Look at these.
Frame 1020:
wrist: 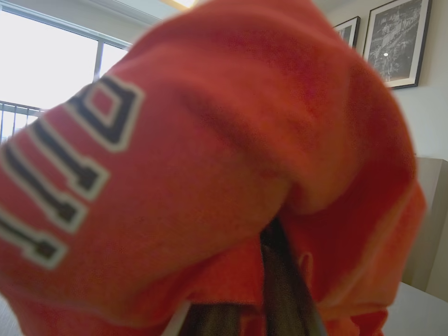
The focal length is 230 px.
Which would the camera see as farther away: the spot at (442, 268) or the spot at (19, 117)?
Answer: The spot at (19, 117)
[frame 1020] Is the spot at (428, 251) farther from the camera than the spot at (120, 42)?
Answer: No
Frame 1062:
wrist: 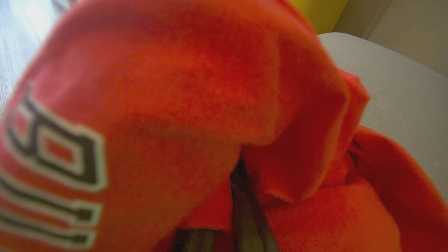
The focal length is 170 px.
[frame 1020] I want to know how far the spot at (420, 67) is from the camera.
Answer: About 1.22 meters
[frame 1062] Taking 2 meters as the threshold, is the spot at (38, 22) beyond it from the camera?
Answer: No
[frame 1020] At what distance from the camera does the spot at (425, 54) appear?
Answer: About 1.19 meters
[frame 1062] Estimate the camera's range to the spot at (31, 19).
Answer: About 1.23 meters
